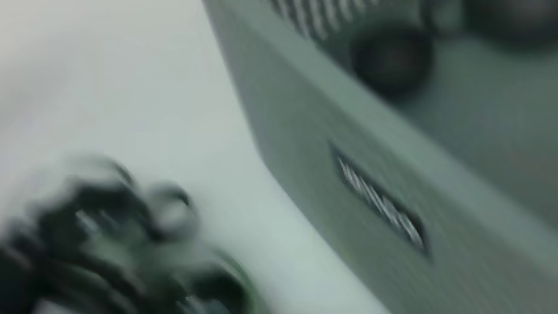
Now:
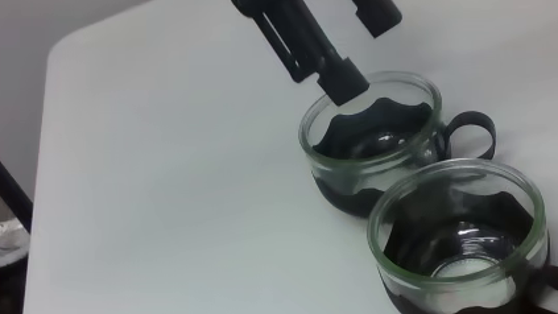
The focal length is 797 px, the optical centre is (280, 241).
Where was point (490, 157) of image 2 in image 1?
[189, 219]
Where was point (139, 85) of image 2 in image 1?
out of view
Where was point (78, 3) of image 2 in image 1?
out of view
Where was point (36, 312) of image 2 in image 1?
out of view
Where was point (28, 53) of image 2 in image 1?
out of view
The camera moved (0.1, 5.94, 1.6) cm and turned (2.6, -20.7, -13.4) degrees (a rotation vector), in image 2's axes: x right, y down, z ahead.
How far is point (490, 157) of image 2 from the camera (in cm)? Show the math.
Match in image 1: (189, 219)
Lens distortion: small
Without the rotation = (189, 219) rotated by (-2.6, 20.7, 13.4) degrees = (482, 269)
Parallax in y = 269 - 157 = 112 px
Pixels from centre = 269 - 241 = 28 px
Depth = (focal length · move down - pixels from centre · move ahead) / parallax = (797 · 5.94 - 28 · 1.6) / 112 = (4734.18 - 44.8) / 112 = 4689.38 / 112 = 41.9 cm
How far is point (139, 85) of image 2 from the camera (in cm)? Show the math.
Match in image 1: out of view, so can't triangulate
Estimated depth ≈ 60.0 cm
